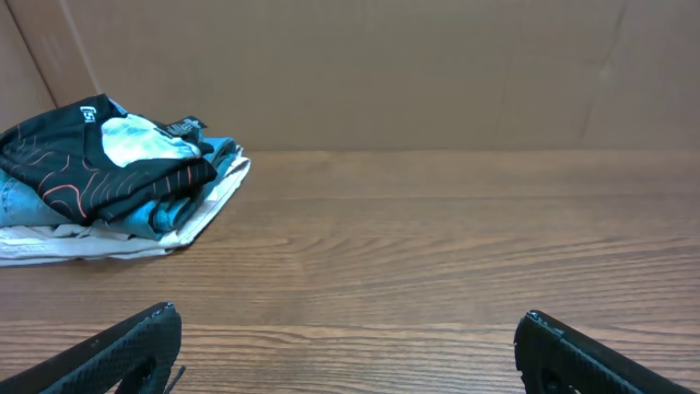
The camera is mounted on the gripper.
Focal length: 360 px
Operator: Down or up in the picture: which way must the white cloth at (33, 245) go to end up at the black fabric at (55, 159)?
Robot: up
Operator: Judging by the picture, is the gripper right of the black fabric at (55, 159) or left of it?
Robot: right
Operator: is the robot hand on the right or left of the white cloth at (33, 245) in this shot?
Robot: right
